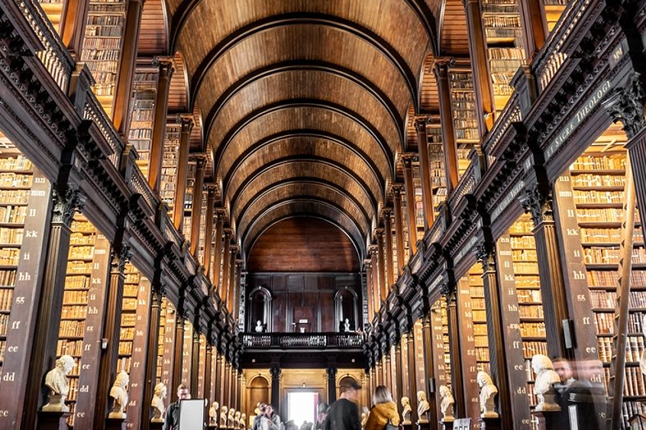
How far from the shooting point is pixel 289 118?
2200 cm

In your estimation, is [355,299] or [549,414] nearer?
[549,414]

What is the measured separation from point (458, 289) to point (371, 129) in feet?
31.7

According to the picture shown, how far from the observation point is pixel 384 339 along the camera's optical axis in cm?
2070

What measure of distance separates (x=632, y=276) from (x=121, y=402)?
6834mm

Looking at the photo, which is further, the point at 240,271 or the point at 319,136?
the point at 240,271

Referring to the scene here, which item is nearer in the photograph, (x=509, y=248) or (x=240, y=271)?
(x=509, y=248)

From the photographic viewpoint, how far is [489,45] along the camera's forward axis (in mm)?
10582

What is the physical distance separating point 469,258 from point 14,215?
23.4ft

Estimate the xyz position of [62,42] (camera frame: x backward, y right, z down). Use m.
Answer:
(-7.12, -3.16, -2.10)

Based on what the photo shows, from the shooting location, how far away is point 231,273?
24.6 meters

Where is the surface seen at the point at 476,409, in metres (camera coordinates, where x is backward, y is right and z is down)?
(-10.05, 2.50, 3.17)

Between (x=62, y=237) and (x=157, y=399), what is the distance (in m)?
4.52

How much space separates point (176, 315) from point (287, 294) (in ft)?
48.4

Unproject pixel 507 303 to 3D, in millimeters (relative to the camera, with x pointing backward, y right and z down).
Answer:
(-8648, 2601, 1246)

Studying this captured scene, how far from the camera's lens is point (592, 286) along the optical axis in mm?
7141

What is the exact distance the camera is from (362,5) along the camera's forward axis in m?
15.1

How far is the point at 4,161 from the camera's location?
300 inches

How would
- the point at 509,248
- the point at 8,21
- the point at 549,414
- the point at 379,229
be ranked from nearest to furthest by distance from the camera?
the point at 8,21, the point at 549,414, the point at 509,248, the point at 379,229

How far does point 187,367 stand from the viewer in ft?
48.1

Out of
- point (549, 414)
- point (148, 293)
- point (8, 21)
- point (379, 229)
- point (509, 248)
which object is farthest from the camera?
point (379, 229)

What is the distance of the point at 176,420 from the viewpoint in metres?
9.43

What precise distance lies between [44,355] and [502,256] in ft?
20.7
